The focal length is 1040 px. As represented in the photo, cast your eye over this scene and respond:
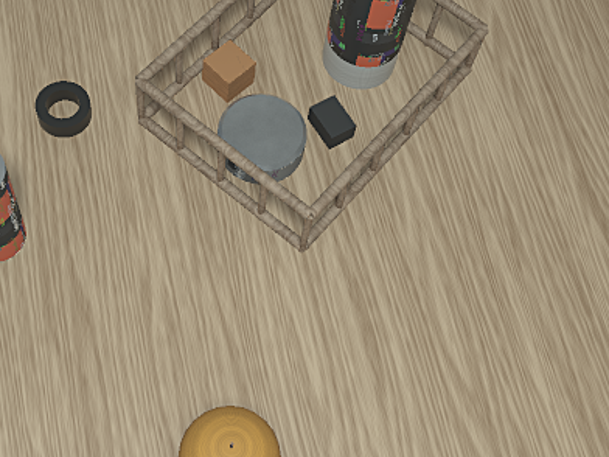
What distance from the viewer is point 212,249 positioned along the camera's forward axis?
96.4 centimetres

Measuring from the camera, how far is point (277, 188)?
909mm

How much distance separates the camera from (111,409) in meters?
0.891

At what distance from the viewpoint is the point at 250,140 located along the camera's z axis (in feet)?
3.204

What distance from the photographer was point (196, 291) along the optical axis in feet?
3.100

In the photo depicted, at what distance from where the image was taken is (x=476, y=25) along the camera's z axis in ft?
3.308

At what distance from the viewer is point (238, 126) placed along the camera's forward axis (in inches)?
38.64
